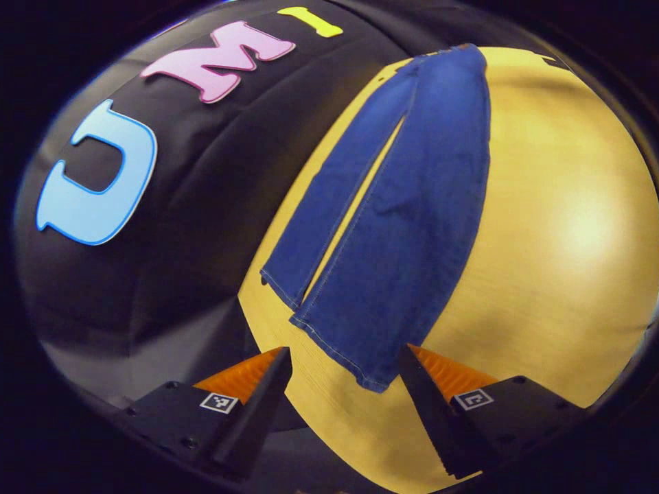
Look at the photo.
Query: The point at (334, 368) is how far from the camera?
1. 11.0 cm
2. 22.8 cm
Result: 2.
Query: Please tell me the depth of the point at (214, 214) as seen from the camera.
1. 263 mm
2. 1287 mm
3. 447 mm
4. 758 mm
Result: 3.
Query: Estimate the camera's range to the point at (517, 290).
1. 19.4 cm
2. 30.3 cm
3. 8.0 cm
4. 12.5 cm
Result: 4.
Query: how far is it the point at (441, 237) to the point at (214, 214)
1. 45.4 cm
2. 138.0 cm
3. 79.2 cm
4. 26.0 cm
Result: 1.
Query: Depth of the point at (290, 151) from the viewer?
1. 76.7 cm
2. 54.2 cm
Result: 2.
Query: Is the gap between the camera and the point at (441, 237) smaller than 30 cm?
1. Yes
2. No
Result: 1.
